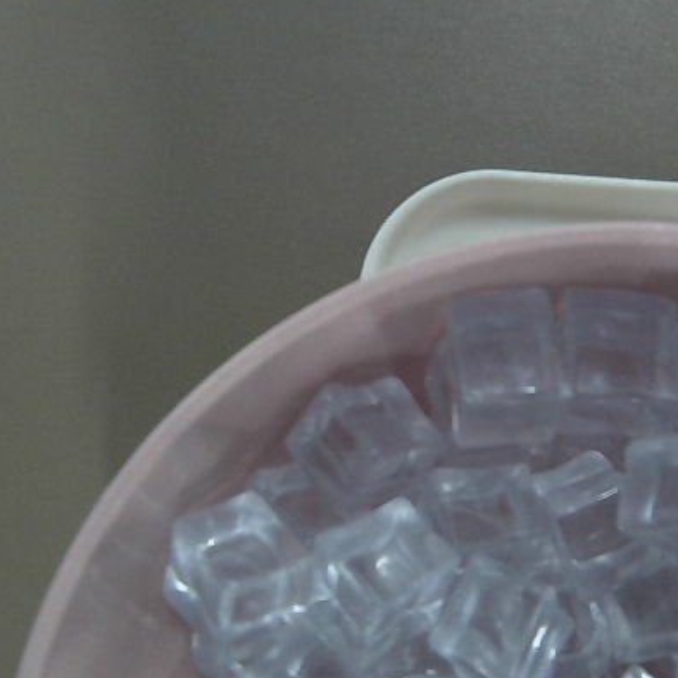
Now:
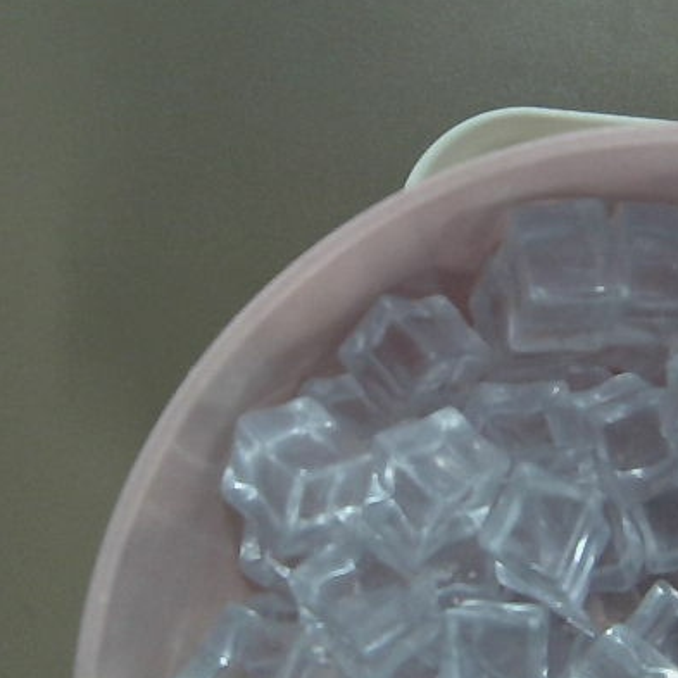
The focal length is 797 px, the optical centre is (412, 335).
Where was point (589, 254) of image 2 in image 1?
[534, 345]
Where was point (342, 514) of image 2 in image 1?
[286, 614]
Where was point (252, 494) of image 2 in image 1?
[192, 595]
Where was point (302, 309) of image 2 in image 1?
[232, 414]
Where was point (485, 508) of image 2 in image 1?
[440, 601]
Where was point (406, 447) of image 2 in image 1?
[350, 546]
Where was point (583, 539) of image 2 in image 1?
[540, 634]
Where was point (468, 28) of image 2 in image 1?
[433, 86]
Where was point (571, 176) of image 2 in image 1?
[512, 268]
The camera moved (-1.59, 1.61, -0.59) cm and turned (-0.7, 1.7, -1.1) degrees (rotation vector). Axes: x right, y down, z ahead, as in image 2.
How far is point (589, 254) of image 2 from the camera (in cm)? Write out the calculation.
In image 1: (534, 345)
Lens distortion: small
Without the rotation = (534, 345) rotated by (0.7, -1.7, 1.1) degrees = (510, 337)
Disparity in y = 337 - 254 = 83 px
Pixels from centre = 337 - 335 = 2 px
Depth = (focal length · move down - pixels from centre · move ahead) / disparity = (797 · 1.61 - 2 · (-0.59)) / 83 = (1283.17 - (-1.18)) / 83 = 1284.35 / 83 = 15.5 cm
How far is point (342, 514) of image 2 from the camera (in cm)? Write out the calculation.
In image 1: (286, 614)
Lens distortion: small
Without the rotation = (286, 614) rotated by (0.7, -1.7, 1.1) degrees = (257, 602)
Disparity in y = 602 - 514 = 88 px
Pixels from centre = 602 - 335 = 267 px
Depth = (focal length · move down - pixels from centre · move ahead) / disparity = (797 · 1.61 - 267 · (-0.59)) / 88 = (1283.17 - (-157.53)) / 88 = 1440.7 / 88 = 16.4 cm
